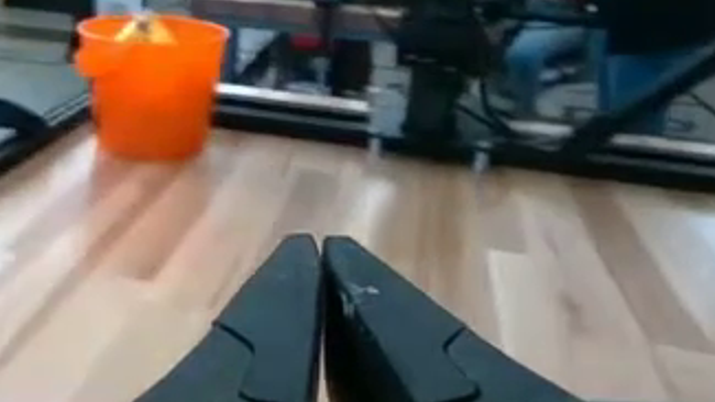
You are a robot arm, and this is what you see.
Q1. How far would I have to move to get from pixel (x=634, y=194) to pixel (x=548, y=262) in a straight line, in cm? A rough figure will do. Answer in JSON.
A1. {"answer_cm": 21}

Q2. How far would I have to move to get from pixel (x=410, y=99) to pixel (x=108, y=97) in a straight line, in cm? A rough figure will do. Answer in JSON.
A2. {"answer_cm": 31}

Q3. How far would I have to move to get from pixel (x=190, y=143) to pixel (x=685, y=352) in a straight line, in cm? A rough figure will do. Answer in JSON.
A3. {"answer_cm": 44}

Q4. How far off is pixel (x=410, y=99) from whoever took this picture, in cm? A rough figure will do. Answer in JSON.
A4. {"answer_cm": 75}

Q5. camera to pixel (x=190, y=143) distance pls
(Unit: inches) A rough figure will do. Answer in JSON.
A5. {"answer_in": 27}

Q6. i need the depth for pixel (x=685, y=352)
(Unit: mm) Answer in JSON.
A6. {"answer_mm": 475}

